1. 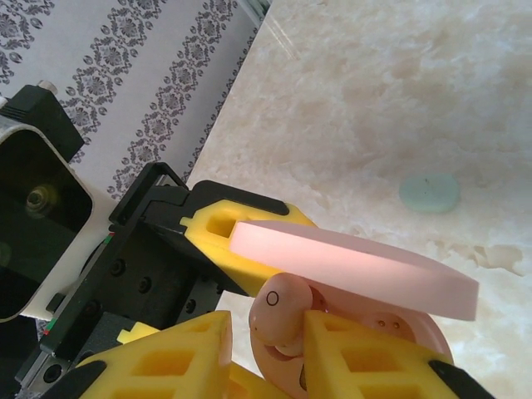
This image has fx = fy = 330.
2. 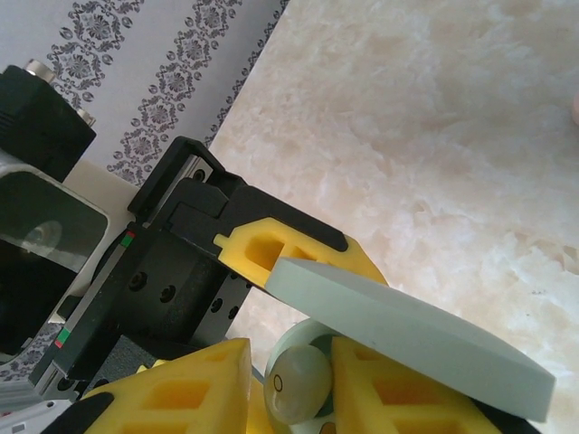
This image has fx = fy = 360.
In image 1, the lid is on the right.
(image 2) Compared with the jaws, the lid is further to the right in the image.
